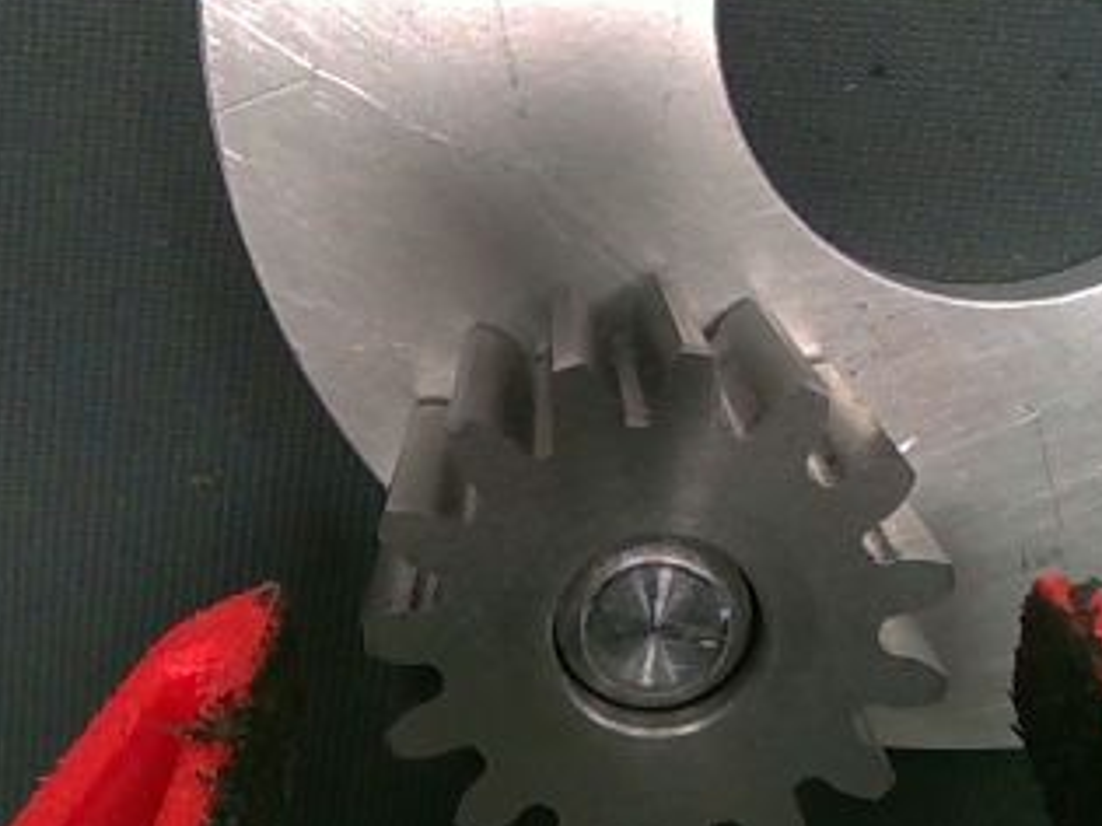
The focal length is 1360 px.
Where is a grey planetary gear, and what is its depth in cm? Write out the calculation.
Position in the image: (652, 617)
Edges: (390, 661), (914, 520)
Span in pixels = sqrt((914 - 390)^2 + (661 - 520)^2) = 543 px
Physical span: about 3.9 cm
Distance = focal length * physical span / span in pixels = 1360 * 3.9 / 543 = 9.8 cm
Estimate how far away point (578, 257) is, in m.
0.116
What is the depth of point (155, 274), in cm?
12.3
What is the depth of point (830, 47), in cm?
11.8
